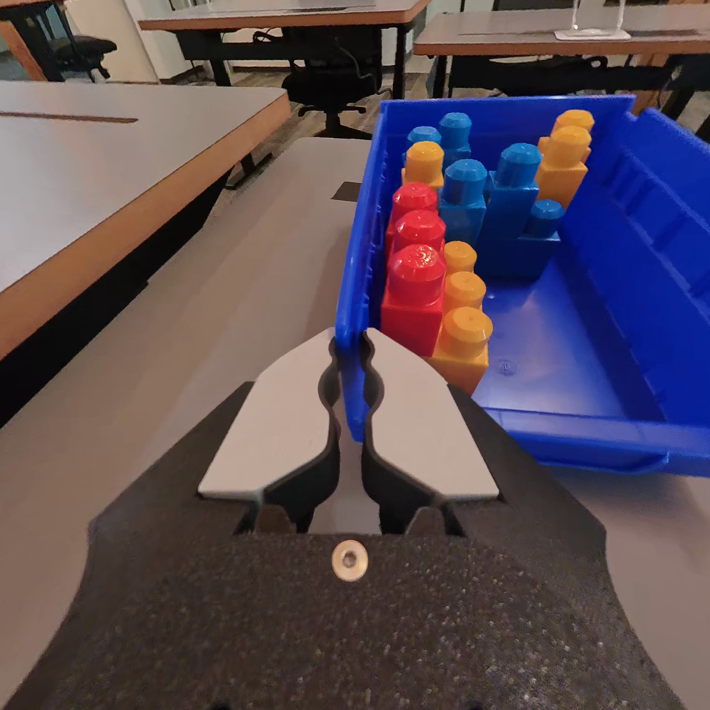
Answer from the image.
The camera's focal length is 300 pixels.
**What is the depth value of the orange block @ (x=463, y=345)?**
159mm.

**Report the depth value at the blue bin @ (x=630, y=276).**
224mm.

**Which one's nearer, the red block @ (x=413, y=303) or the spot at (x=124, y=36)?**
The red block @ (x=413, y=303).

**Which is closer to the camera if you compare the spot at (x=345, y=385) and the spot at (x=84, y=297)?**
The spot at (x=345, y=385).

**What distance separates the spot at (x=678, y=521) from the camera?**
157mm.

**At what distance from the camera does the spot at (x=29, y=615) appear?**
144mm.

